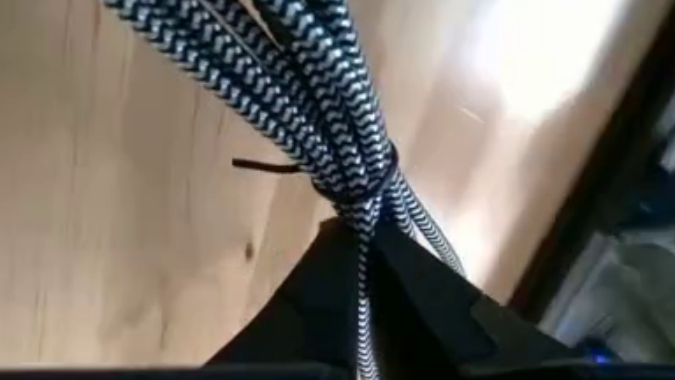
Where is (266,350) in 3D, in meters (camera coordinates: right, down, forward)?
(-0.008, 0.017, 0.061)

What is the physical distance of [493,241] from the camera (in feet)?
0.79

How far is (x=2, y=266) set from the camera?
132 millimetres

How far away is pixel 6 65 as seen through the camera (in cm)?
10.6

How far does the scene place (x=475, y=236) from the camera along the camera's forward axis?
232 mm

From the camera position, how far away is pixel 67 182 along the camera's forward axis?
0.13 metres

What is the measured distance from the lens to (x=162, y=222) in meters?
0.15

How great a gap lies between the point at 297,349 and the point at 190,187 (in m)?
0.09

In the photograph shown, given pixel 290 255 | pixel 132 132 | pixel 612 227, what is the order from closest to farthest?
pixel 132 132, pixel 290 255, pixel 612 227

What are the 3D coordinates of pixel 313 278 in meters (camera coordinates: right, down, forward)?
(-0.003, 0.012, 0.080)

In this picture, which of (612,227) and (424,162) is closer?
(424,162)

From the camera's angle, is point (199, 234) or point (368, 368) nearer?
point (368, 368)

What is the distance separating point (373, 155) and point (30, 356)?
0.12 m

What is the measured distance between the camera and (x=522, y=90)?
0.19 meters

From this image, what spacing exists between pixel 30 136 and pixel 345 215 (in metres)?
0.07

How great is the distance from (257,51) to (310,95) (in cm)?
1.1

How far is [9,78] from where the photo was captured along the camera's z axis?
108mm
